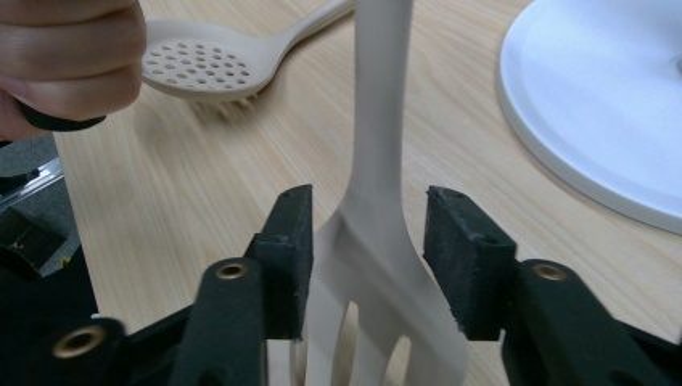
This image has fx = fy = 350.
Give me the direct distance from the spot at (483, 174) to the perforated skimmer spoon at (209, 66).
Answer: 204 mm
If I drew a straight line from the spot at (106, 37) to the spot at (50, 177), how long would it be?
Answer: 1379 mm
Depth reading at the perforated skimmer spoon at (209, 66)?
Answer: 257 mm
